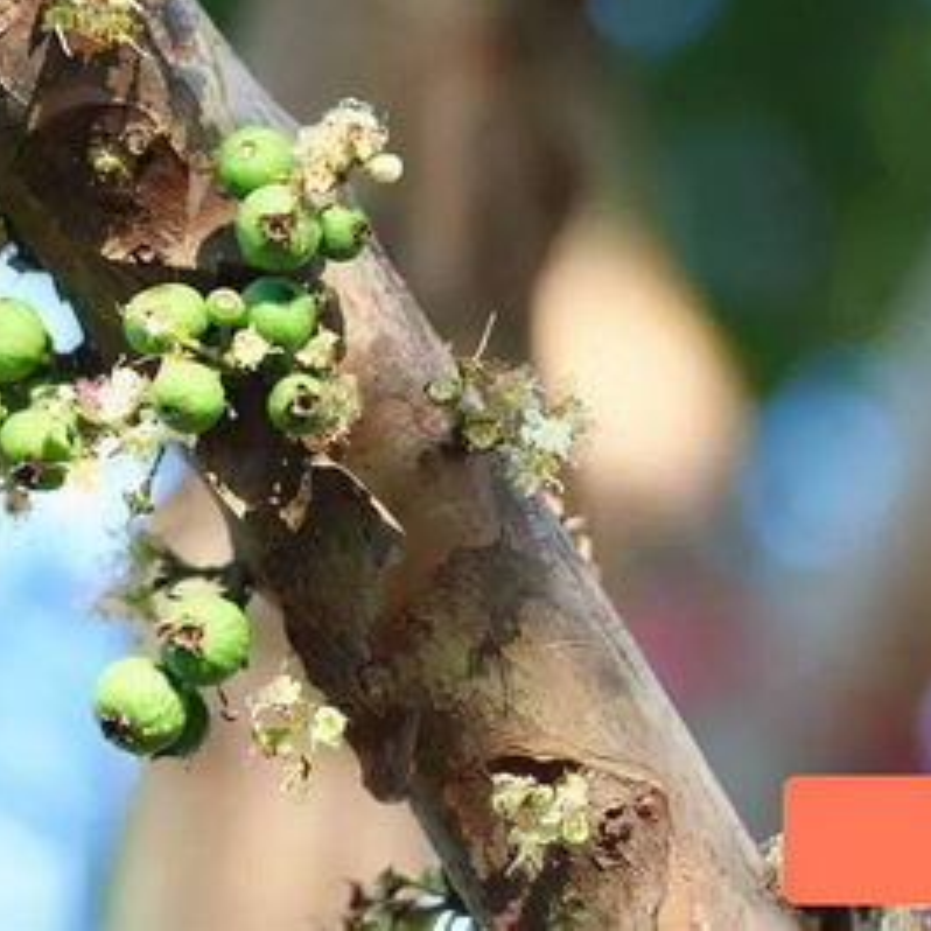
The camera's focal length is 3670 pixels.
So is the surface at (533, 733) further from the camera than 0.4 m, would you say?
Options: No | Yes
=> Yes
